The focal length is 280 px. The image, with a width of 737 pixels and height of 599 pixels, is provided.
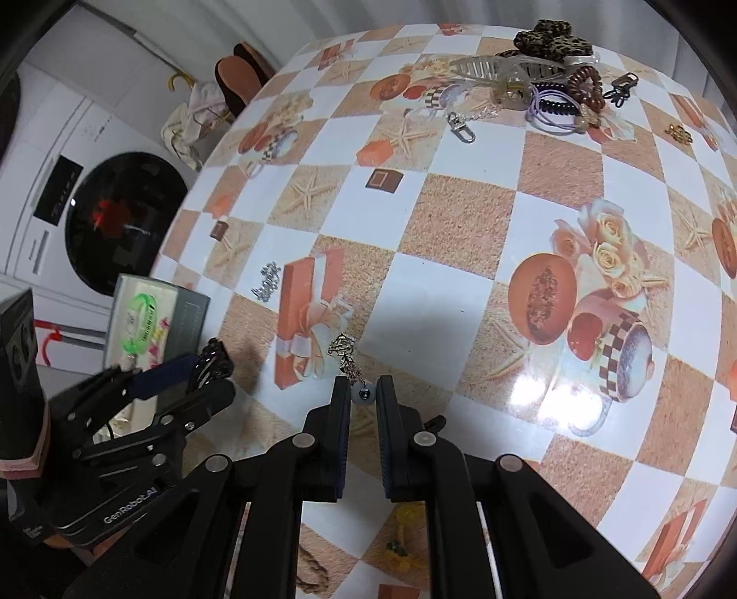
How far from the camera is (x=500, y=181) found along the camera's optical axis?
158mm

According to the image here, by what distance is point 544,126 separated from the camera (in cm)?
15.0

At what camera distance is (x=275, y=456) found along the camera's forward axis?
0.223 feet

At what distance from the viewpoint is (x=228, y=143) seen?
31.0 centimetres

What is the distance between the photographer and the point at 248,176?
26.6cm

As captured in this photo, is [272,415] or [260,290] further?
[260,290]

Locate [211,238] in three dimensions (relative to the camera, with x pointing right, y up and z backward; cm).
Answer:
(-15.9, 8.1, -26.5)

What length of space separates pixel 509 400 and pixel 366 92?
1.004 ft

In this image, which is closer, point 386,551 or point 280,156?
point 386,551

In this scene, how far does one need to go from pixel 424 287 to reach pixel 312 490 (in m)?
0.129

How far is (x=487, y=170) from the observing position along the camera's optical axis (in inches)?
6.44

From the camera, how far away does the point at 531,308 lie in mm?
137

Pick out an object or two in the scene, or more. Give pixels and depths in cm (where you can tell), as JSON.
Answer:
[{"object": "table", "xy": [461, 221], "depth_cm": 16.4}, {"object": "small silver chain", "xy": [266, 282]}]

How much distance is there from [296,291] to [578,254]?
19.2cm

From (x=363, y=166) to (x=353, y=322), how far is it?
0.416 ft

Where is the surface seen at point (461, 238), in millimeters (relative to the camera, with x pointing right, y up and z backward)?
(62, 46, -162)

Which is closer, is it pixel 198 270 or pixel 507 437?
pixel 507 437

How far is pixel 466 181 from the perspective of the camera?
0.553 ft
